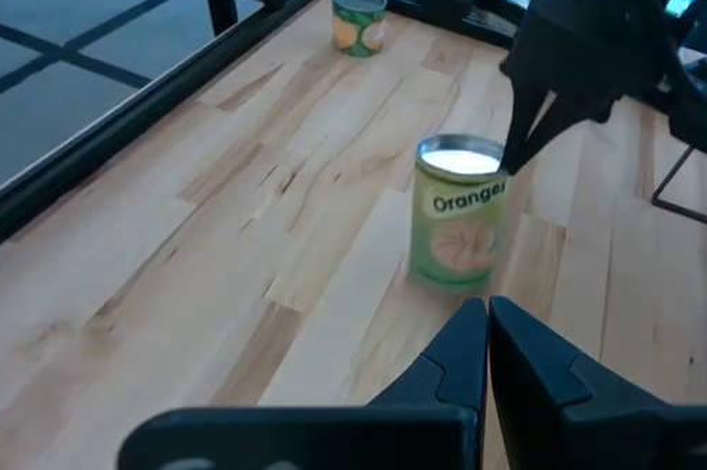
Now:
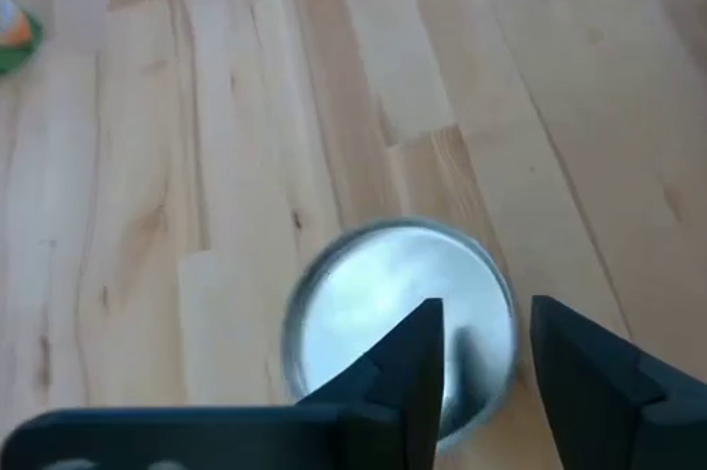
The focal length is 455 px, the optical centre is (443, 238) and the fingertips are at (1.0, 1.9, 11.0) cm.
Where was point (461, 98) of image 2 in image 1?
[575, 219]
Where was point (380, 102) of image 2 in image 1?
[532, 192]
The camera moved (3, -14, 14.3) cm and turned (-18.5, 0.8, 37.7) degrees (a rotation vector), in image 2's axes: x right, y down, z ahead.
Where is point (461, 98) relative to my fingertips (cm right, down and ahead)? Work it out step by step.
Match in image 1: (575, 219)
Lens distortion: small
With the camera's turn undone = (575, 219) rotated by (18.5, -0.8, -37.7) degrees = (488, -10)
Parallax in y = -10 - 98 = -108 px
Pixels from centre = -10 - 238 = -248 px
Depth = (focal length * move down - pixels from centre * move ahead) / parallax = (455 * (-14) - (-248) * 14.3) / (-108) = (-6370 - (-3546.4)) / (-108) = -2823.6 / (-108) = 26.1 cm
Right of the camera = (x - centre x) * depth / focal length = (461 - 443) * 26.1 / 455 = 1.0 cm
Down from the camera = (y - centre y) * depth / focal length = (98 - 238) * 26.1 / 455 = -8.0 cm
From the fingertips = (right, down, depth) - fingertips = (1.0, -8.0, 26.1) - (1.0, 1.9, 11.0) = (0.0, -9.9, 15.1) cm
Would the fingertips close on that exact spot? no
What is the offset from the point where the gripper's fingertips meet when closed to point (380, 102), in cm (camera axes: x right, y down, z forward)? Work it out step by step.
Match in image 1: (532, 192)
Lens distortion: small
With the camera's turn undone = (532, 192) rotated by (18.5, -0.8, -37.7) degrees = (433, -6)
Parallax in y = -6 - 102 = -108 px
Pixels from centre = -6 - 238 = -244 px
Depth = (focal length * move down - pixels from centre * move ahead) / parallax = (455 * (-14) - (-244) * 14.3) / (-108) = (-6370 - (-3489.2)) / (-108) = -2880.8 / (-108) = 26.7 cm
Right of the camera = (x - centre x) * depth / focal length = (380 - 443) * 26.7 / 455 = -3.7 cm
Down from the camera = (y - centre y) * depth / focal length = (102 - 238) * 26.7 / 455 = -8.0 cm
From the fingertips = (right, down, depth) - fingertips = (-3.7, -8.0, 26.7) - (1.0, 1.9, 11.0) = (-4.7, -9.9, 15.7) cm
Would the fingertips close on that exact spot? no
